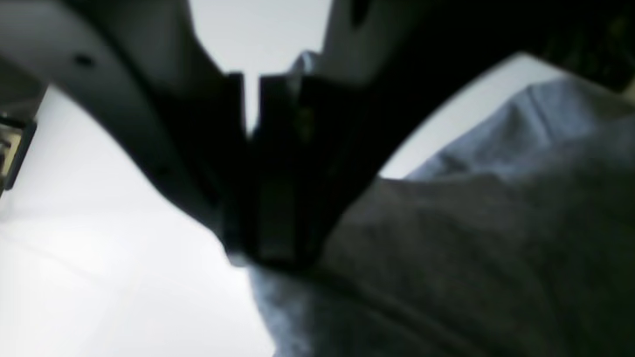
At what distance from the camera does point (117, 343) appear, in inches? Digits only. 16.7
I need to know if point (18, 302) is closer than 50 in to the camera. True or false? true
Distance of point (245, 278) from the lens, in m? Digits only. 0.324
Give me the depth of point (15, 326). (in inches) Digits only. 25.8
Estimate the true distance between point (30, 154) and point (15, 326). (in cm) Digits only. 35.8
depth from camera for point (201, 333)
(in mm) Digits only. 341
